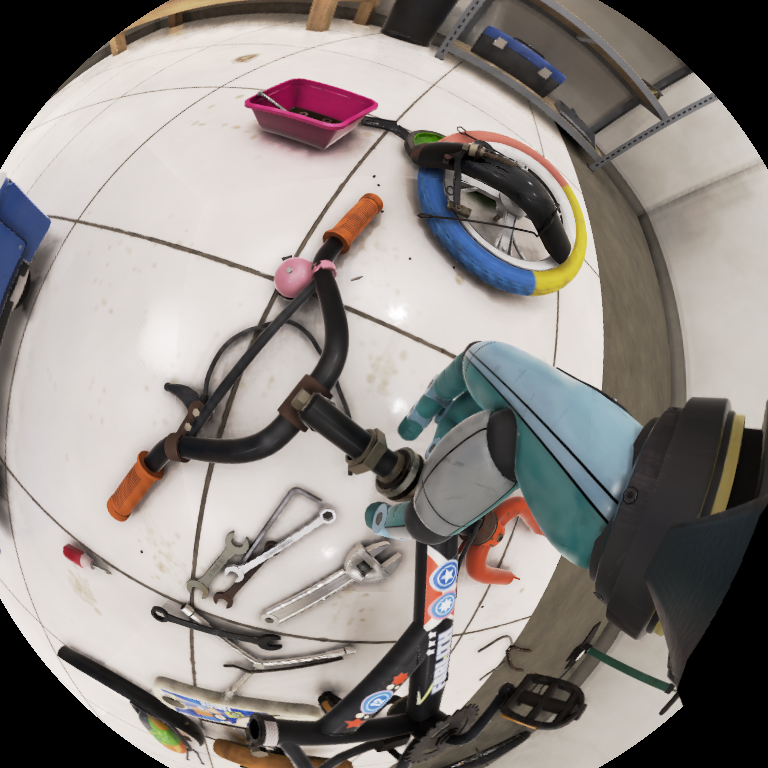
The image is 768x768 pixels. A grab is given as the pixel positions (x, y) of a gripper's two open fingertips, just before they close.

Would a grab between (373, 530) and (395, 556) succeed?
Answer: No

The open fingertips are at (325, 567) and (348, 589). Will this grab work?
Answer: Yes

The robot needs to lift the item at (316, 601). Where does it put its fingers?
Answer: [[312, 574], [333, 599]]

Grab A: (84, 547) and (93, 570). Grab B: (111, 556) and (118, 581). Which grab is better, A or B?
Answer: A

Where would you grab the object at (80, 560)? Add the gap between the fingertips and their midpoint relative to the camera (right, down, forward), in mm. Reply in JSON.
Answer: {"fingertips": [[78, 536], [89, 573]], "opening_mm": 58, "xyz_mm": [-385, 220, 121]}

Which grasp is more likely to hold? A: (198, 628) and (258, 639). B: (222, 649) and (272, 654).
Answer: B

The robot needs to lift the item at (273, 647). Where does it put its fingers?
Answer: [[236, 623], [237, 655]]

